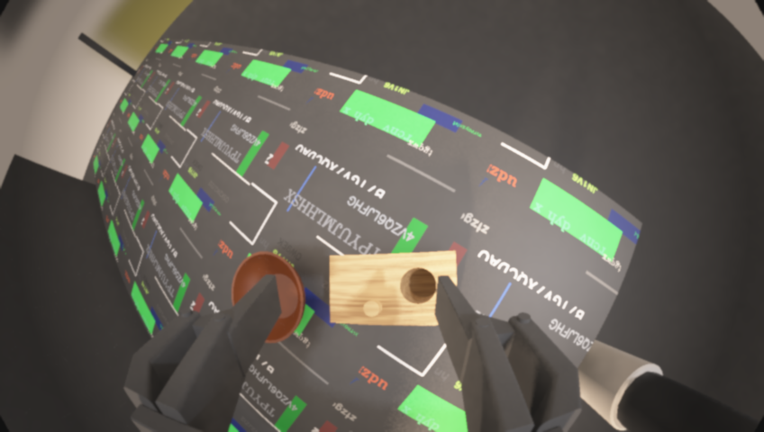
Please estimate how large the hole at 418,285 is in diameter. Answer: 30 millimeters
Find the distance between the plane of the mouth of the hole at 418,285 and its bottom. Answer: 58 millimeters
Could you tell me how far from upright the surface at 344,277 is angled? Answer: 90°
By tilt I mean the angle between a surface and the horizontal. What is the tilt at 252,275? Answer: 52°
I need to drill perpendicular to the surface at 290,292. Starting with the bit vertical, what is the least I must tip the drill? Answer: 0°
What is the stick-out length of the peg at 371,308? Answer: 10 millimeters
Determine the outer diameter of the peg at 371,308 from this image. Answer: 13 millimeters
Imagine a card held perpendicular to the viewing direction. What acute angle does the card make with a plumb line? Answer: 72°
